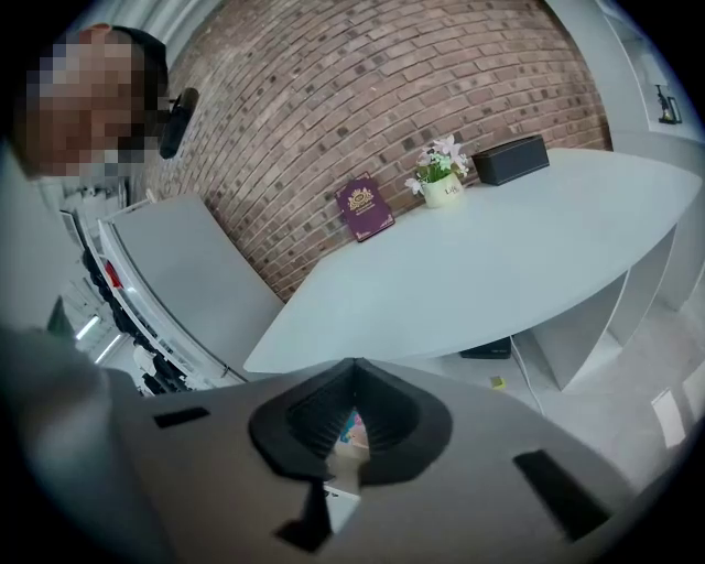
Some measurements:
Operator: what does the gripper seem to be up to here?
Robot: maybe approaching items on a table
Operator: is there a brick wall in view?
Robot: yes, there is
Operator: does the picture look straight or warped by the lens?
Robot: warped, like a fisheye
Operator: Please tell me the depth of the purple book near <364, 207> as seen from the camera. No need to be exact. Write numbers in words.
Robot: Fifty-seven centimetres.
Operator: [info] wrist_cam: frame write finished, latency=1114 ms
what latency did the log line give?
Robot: 1114 ms
